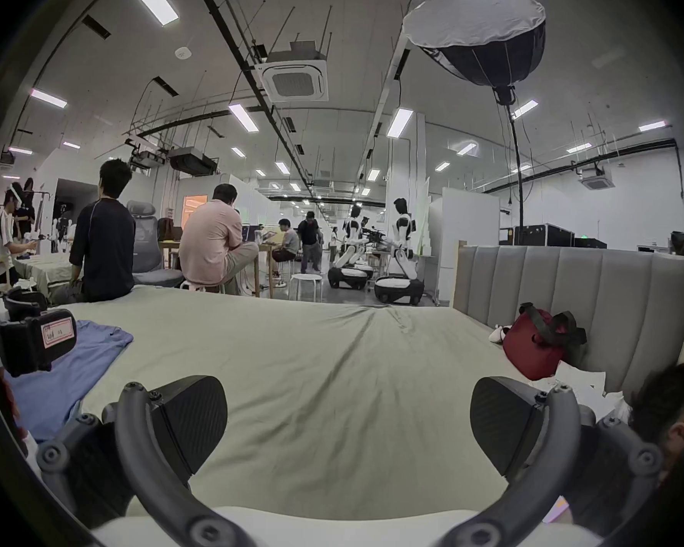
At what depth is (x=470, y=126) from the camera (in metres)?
4.793

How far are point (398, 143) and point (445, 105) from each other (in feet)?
5.770

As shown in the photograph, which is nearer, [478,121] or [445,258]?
[445,258]

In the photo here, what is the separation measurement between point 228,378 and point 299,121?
722.0cm

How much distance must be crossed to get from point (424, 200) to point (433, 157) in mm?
3520

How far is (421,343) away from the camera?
656mm

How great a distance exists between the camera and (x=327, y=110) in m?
5.141

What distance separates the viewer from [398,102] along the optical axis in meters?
4.313

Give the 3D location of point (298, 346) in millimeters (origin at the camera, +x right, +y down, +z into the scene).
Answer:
(-125, 208, 600)

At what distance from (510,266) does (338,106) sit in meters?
6.310

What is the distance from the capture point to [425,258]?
361.6 cm

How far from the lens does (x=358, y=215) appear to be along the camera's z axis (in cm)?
395.0

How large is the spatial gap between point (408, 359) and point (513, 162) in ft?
26.969

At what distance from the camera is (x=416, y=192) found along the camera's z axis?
5432 mm

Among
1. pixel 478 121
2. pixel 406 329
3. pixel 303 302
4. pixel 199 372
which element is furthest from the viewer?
pixel 478 121

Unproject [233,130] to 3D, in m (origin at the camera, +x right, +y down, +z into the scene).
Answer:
(-3.364, -4.356, 5.273)

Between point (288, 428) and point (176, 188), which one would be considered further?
point (176, 188)

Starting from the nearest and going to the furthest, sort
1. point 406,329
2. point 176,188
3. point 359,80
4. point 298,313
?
point 406,329, point 298,313, point 359,80, point 176,188

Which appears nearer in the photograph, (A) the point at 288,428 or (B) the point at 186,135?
(A) the point at 288,428

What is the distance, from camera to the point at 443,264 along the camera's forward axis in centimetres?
298.4

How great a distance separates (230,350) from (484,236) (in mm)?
3440

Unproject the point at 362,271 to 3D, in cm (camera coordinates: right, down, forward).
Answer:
(36.8, -3.5, 395.0)

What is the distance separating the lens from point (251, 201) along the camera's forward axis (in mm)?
6823
